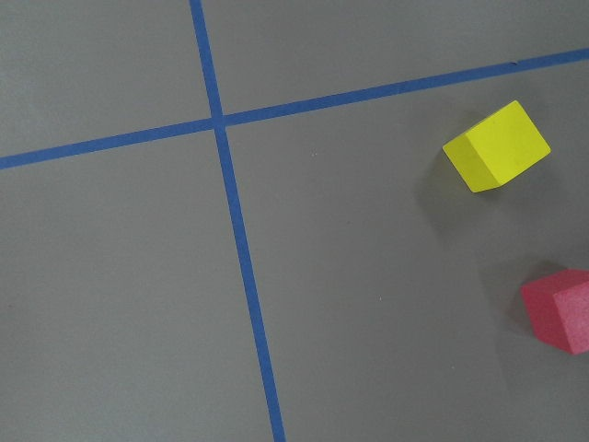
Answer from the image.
<question>Point (265,271) is how far from the camera? Reply in plain English.</question>
<answer>Point (265,271) appears at a camera distance of 0.375 m.</answer>
<question>What's the depth of point (40,201) in this frame? Reply in plain English.</question>
<answer>Point (40,201) is at a depth of 0.370 m.</answer>
<question>Tell me the distance from the viewpoint to point (118,403). Reply in plain English.</question>
<answer>The depth of point (118,403) is 0.370 m.</answer>
<question>what is distance between point (183,72) and point (268,305)
Reply in plain English.</question>
<answer>The distance separating point (183,72) and point (268,305) is roughly 0.217 m.</answer>
<question>If I'm looking through this camera, how far away is point (183,72)? Reply in plain English.</question>
<answer>Point (183,72) sits 0.374 m from the camera.</answer>
